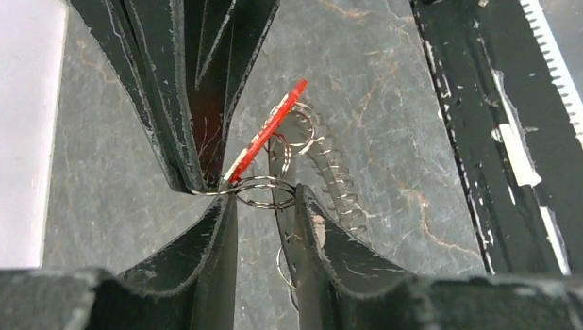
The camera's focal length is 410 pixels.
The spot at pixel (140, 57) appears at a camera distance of 0.111 m.
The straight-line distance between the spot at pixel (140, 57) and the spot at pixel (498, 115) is 0.443 m.
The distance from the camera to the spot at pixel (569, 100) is 0.433 m.
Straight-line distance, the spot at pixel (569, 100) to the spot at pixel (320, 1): 0.349 m.
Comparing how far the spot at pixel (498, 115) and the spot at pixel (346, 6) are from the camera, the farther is the spot at pixel (346, 6).
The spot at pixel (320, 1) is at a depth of 0.602 m.
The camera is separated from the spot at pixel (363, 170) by 0.509 m.
